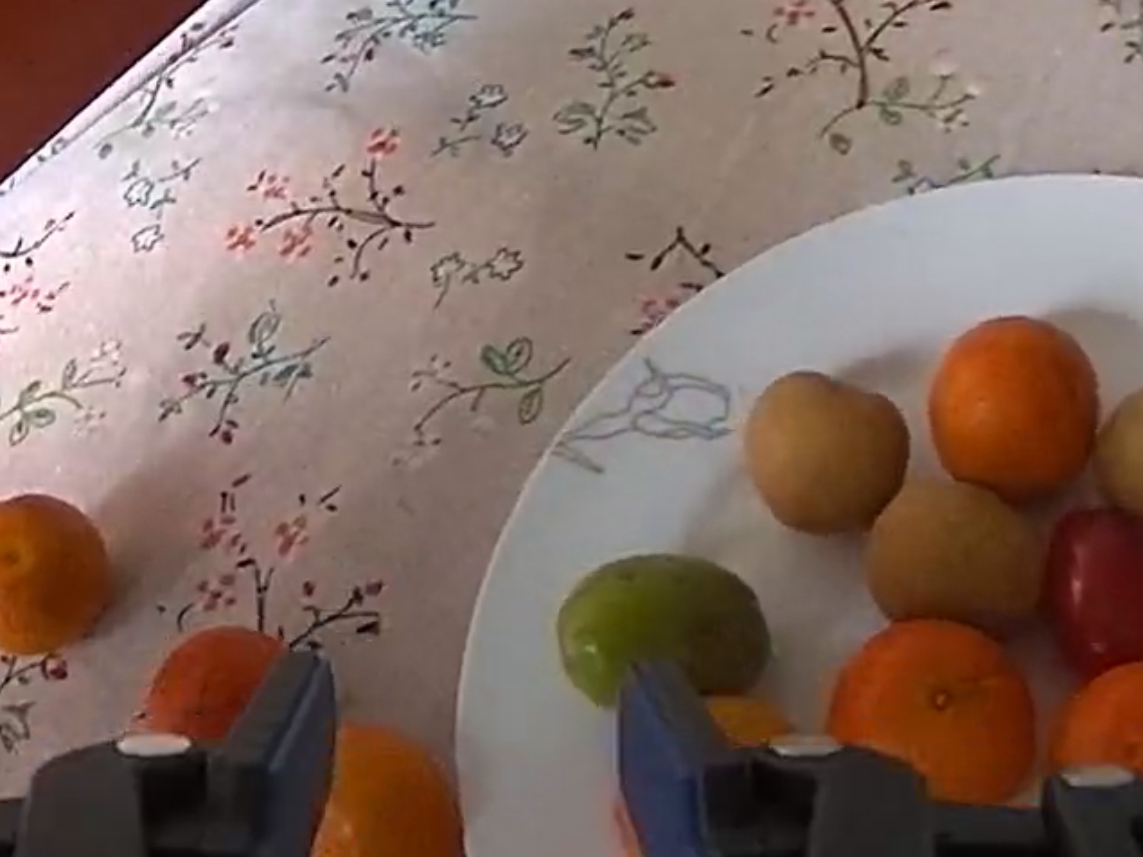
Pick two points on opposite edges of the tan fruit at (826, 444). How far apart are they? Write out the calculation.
Physical size ~ 2.7 cm
Edge pixels: (798, 528), (848, 384)
Size in the image = sqrt((848 - 798)**2 + (528 - 384)**2) = 152 px
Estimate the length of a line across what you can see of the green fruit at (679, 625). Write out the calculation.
Physical size ~ 3.4 cm
Edge pixels: (557, 635), (765, 618)
Size in the image = sqrt((765 - 557)**2 + (635 - 618)**2) = 209 px
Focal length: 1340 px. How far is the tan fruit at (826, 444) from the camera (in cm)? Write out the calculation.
Depth = focal length * physical size / size in the image = 1340 * 2.7 / 152 = 23.8 cm
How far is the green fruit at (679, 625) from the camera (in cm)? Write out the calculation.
Depth = focal length * physical size / size in the image = 1340 * 3.4 / 209 = 21.8 cm
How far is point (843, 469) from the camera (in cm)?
22.2
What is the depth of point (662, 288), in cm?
29.4
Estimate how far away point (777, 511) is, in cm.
23.2
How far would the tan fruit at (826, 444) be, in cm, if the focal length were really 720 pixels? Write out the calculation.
Depth = focal length * physical size / size in the image = 720 * 2.7 / 152 = 12.8 cm
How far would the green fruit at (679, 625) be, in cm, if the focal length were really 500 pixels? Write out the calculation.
Depth = focal length * physical size / size in the image = 500 * 3.4 / 209 = 8.1 cm
